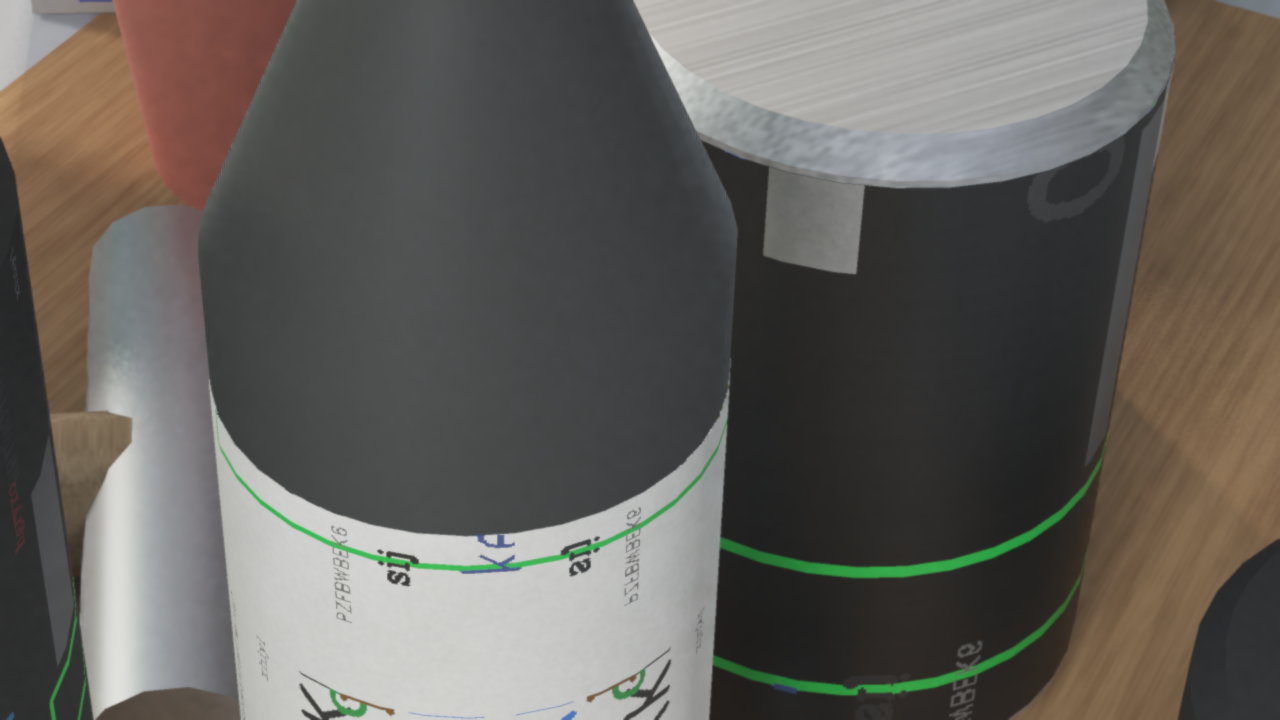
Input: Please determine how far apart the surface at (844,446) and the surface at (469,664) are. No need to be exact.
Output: 3 inches
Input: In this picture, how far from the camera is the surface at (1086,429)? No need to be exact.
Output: 15 inches
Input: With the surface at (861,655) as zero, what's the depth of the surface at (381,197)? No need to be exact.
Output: -5 inches
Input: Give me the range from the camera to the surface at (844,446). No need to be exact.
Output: 14 inches
